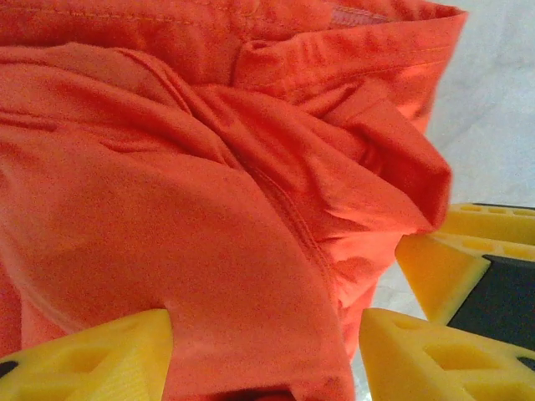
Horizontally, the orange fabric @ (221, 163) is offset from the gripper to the left.
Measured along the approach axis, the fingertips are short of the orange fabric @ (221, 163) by 3 cm.
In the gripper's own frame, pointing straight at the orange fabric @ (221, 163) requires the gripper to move up.
